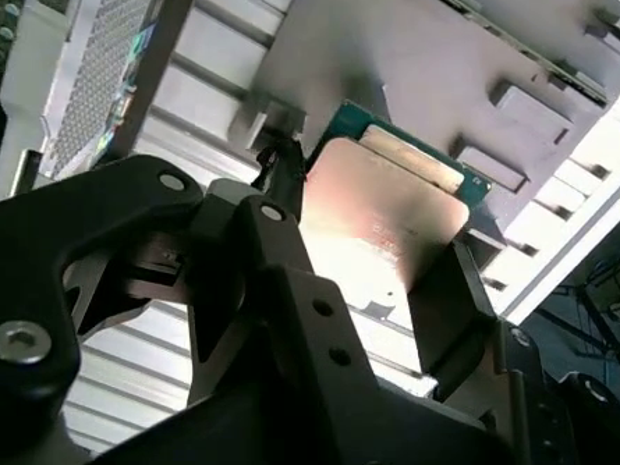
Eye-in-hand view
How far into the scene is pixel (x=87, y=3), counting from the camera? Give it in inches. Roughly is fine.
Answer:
It's about 8 inches away.
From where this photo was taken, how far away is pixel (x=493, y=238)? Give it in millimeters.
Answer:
Roughly 380 millimeters from the viewpoint.
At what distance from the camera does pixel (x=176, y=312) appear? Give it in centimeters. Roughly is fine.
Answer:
About 47 centimeters.
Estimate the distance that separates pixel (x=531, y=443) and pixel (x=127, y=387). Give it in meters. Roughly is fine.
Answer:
About 0.50 meters, straight-line.
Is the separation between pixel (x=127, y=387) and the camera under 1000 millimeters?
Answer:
yes
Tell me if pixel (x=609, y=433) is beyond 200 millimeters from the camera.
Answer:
no
